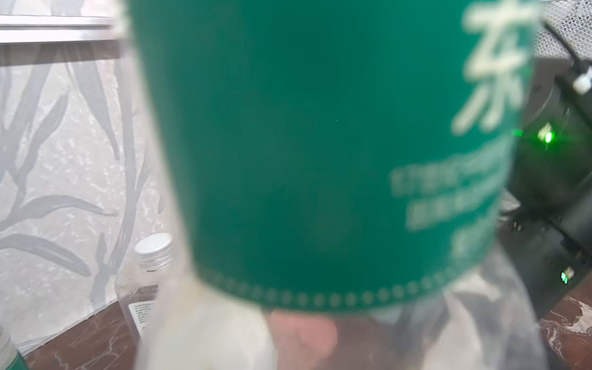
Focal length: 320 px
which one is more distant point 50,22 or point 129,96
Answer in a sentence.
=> Point 129,96 is the more distant one.
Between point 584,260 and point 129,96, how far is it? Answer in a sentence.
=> It comes to 639 mm.
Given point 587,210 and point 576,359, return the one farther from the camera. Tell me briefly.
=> Point 576,359, I'd say.
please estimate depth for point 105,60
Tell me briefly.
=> Roughly 550 mm from the viewpoint.
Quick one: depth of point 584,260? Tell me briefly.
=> Roughly 174 mm.
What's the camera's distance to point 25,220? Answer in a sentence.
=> That's 516 mm.
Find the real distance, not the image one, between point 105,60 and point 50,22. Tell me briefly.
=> roughly 89 mm
